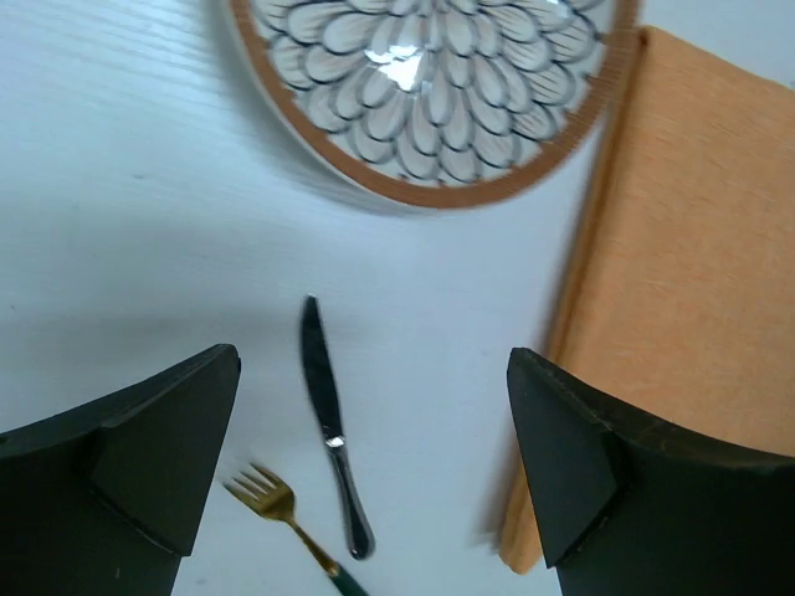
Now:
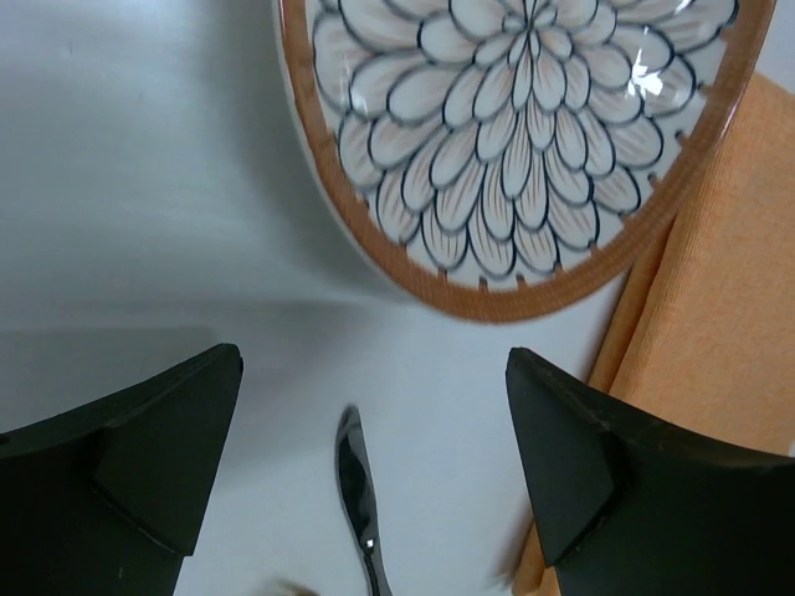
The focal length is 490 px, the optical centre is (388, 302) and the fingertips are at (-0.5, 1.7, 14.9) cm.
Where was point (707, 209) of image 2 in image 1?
[635, 149]
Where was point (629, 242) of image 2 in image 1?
[546, 163]
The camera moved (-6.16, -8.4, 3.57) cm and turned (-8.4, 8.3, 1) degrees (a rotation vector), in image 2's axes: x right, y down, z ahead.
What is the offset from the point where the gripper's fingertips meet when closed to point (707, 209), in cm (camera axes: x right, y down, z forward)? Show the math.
In image 1: (635, 149)
Lens distortion: small
Without the rotation = (635, 149) rotated by (8.4, -8.3, -1) degrees = (559, 74)
Parallax in x = 559 - 707 = -148 px
Pixels from centre = 559 - 388 = 171 px
Depth = (focal length * move right - pixels from centre * move ahead) / parallax = (490 * (-6.16) - 171 * 3.57) / (-148) = (-3018.4 - 610.47) / (-148) = -3628.87 / (-148) = 24.5 cm
Right of the camera ≈ 16.2 cm
Down from the camera ≈ -4.7 cm
From the fingertips = (right, down, depth) - fingertips = (16.2, -4.7, 24.5) - (-0.5, 1.7, 14.9) = (16.7, -6.4, 9.6) cm
Between the fingers? no
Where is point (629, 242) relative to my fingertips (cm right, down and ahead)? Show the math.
In image 1: (546, 163)
Lens distortion: small
Without the rotation = (546, 163) rotated by (8.4, -8.3, -1) degrees = (474, 86)
Parallax in y = 86 - 242 = -156 px
Pixels from centre = 86 - 302 = -216 px
Depth = (focal length * move down - pixels from centre * move ahead) / parallax = (490 * (-8.4) - (-216) * 3.57) / (-156) = (-4116 - (-771.12)) / (-156) = -3344.88 / (-156) = 21.4 cm
Right of the camera = (x - centre x) * depth / focal length = (629 - 388) * 21.4 / 490 = 10.5 cm
Down from the camera = (y - centre y) * depth / focal length = (242 - 302) * 21.4 / 490 = -2.6 cm
From the fingertips = (right, down, depth) - fingertips = (10.5, -2.6, 21.4) - (-0.5, 1.7, 14.9) = (11.0, -4.3, 6.5) cm
Between the fingers? no
